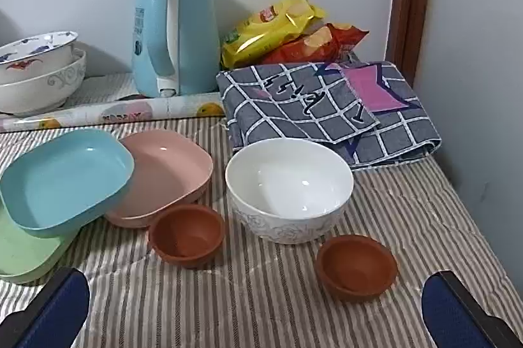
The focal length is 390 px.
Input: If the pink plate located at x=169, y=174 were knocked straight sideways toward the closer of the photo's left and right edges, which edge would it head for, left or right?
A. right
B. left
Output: B. left
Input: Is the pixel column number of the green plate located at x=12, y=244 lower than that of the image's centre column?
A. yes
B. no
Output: A. yes
